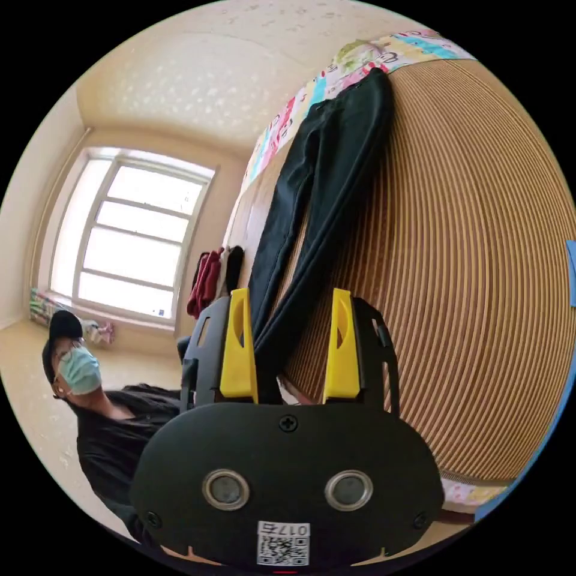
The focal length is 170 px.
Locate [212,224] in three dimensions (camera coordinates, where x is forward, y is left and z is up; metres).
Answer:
(1.642, 0.792, 0.767)

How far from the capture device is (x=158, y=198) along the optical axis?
1.428 meters

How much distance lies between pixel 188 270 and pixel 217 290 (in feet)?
4.004

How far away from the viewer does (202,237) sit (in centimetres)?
162.4

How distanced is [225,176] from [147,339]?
2.032 metres

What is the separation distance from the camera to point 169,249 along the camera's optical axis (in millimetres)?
1590

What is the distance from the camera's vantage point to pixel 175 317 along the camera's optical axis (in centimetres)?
162.3

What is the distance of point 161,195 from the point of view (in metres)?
1.437

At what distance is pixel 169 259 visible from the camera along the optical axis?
160.4 centimetres

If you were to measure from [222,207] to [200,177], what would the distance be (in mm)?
557

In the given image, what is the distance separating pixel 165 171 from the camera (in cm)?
136.9

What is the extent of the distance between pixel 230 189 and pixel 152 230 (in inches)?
39.68

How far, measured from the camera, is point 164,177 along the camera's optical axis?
4.599 ft

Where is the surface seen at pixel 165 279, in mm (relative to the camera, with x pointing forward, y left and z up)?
(1612, 1349, 177)

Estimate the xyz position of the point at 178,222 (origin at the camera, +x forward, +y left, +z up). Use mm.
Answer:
(1598, 1229, 836)

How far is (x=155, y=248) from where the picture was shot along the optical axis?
1.503m
